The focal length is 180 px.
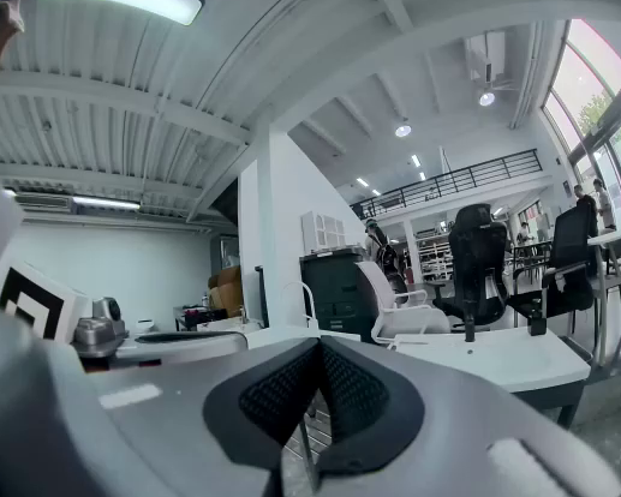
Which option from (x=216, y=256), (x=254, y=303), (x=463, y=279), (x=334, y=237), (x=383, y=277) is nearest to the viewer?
(x=463, y=279)

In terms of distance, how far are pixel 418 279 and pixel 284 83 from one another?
540.6 centimetres

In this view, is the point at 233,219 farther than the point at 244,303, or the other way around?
the point at 233,219

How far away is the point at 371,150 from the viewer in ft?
17.89

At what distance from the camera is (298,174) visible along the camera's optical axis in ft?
10.48

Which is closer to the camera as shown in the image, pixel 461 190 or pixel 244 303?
pixel 244 303

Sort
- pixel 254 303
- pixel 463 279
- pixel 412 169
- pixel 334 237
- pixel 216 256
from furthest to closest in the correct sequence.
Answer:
pixel 412 169, pixel 334 237, pixel 216 256, pixel 254 303, pixel 463 279

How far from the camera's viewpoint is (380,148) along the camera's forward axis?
527.4 cm

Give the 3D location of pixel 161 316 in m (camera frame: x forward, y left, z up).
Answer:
(3.207, 3.253, -1.468)

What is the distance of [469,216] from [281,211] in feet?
4.57

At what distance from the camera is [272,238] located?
4.538 feet

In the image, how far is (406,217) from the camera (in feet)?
17.58

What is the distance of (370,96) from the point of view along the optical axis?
149.43 inches

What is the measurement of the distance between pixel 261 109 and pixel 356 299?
6.812ft

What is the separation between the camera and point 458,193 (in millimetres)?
4156

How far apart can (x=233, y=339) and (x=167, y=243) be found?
482.0 centimetres

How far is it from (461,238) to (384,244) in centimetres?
137.2

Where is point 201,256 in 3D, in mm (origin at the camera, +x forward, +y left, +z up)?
(4160, 2725, -194)

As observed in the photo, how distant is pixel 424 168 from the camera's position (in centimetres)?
498.0

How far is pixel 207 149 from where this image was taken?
6.770 ft

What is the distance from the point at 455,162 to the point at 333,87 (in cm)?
531.0

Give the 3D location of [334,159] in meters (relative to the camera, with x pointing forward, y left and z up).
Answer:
(6.162, -0.855, 3.269)

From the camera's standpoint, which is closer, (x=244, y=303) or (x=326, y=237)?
(x=244, y=303)
